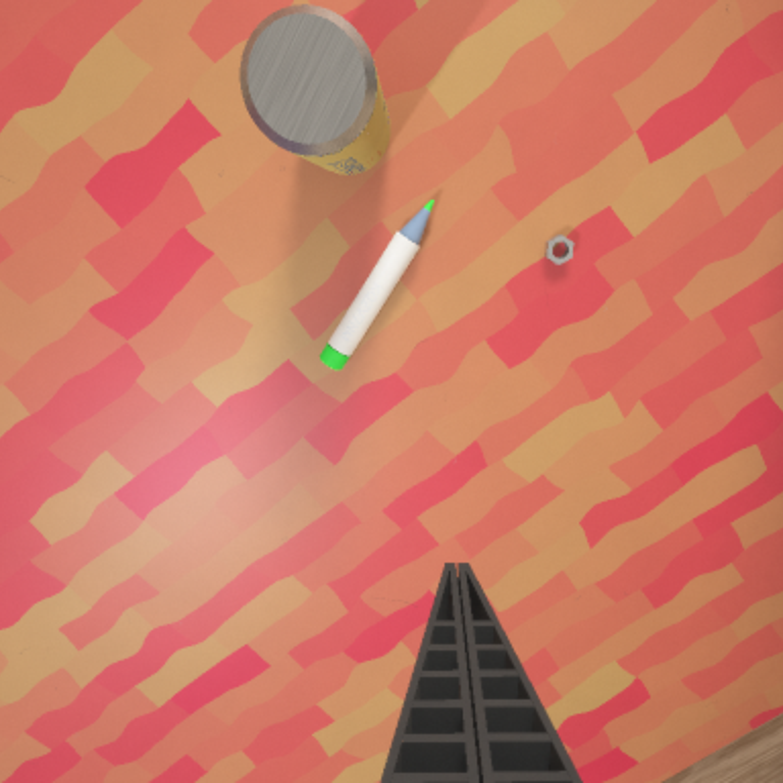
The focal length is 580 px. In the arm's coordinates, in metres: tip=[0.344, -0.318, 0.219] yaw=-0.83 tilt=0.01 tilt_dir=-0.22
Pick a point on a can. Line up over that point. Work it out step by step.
Can: pixel (315, 88)
Going straight down, the gripper lands at: (431, 352)
Error right in the image ≈ -0.050 m
Error up in the image ≈ 0.135 m
Image right, in the arm's axes = (cos(yaw), sin(yaw)) = (cos(-0.83), sin(-0.83)) = (0.675, -0.738)
Image up, in the arm's axes = (-sin(yaw), cos(yaw)) = (0.738, 0.675)
Move = error right × image right + error up × image up = -0.050 × (0.675, -0.738) + 0.135 × (0.738, 0.675) = (0.066, 0.128) m
Goal = tip + move = (0.344, -0.318) + (0.066, 0.128) = (0.410, -0.190) m
Distance to move = √(0.066² + 0.128²) = 0.144 m
Already lined up (within 0.02 m)? 0.144 ≥ 0.02, so no
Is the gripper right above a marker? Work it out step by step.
Marker: pixel (376, 290)
Going straight down, the gripper lands at: (431, 352)
Error right in the image ≈ -0.035 m
Error up in the image ≈ 0.043 m
Image right, in the arm's axes = (cos(yaw), sin(yaw)) = (cos(-0.83), sin(-0.83)) = (0.675, -0.738)
Image up, in the arm's axes = (-sin(yaw), cos(yaw)) = (0.738, 0.675)
Move = error right × image right + error up × image up = -0.035 × (0.675, -0.738) + 0.043 × (0.738, 0.675) = (0.008, 0.055) m
Goal = tip + move = (0.344, -0.318) + (0.008, 0.055) = (0.352, -0.263) m
Distance to move = √(0.008² + 0.055²) = 0.056 m
Lined up (within 0.02 m)? 0.056 ≥ 0.02, so no
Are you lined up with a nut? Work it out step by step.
Nut: pixel (567, 249)
Going straight down, the gripper lands at: (431, 352)
Error right in the image ≈ 0.086 m
Error up in the image ≈ 0.069 m
Image right, in the arm's axes = (cos(yaw), sin(yaw)) = (cos(-0.83), sin(-0.83)) = (0.675, -0.738)
Image up, in the arm's axes = (-sin(yaw), cos(yaw)) = (0.738, 0.675)
Move = error right × image right + error up × image up = 0.086 × (0.675, -0.738) + 0.069 × (0.738, 0.675) = (0.109, -0.017) m
Goal = tip + move = (0.344, -0.318) + (0.109, -0.017) = (0.453, -0.335) m
Distance to move = √(0.109² + (-0.017)²) = 0.110 m
Lined up (within 0.02 m)? 0.110 ≥ 0.02, so no
